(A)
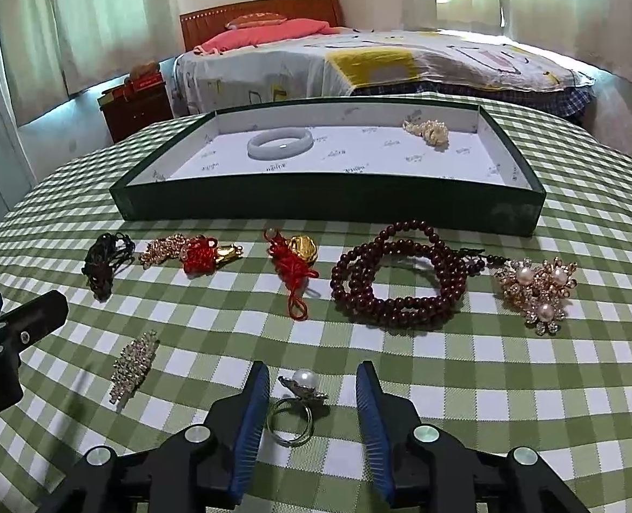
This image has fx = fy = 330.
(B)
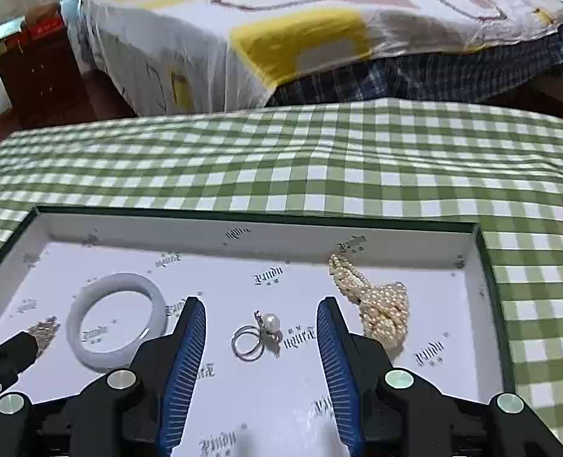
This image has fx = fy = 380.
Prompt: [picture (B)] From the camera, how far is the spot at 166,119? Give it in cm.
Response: About 46.4cm.

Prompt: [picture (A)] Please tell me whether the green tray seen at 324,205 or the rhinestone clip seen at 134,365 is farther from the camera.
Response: It would be the green tray.

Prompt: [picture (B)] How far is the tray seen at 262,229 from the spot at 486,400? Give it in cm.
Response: About 16.4cm apart.

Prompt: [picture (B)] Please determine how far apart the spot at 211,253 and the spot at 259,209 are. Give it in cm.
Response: It's about 5.3cm.

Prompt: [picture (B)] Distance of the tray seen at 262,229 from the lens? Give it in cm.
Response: Its depth is about 23.4cm.

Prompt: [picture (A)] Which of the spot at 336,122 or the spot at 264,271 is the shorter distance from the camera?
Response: The spot at 264,271 is closest.

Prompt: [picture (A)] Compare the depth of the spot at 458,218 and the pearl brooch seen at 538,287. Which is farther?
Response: I think the spot at 458,218.

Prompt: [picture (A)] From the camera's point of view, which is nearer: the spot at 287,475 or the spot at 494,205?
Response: The spot at 287,475 is closer.

